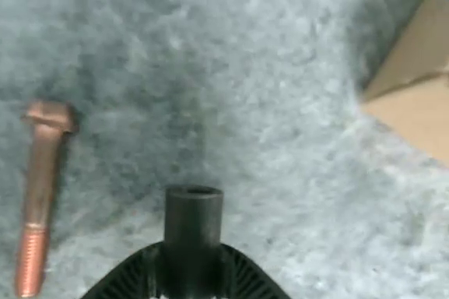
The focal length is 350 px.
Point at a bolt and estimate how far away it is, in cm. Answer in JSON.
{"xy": [40, 194], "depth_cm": 12.8}
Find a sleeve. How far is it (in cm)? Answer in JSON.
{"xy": [192, 233], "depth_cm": 9.7}
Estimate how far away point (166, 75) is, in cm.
13.8
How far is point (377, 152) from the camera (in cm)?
14.5
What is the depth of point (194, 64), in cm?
13.8
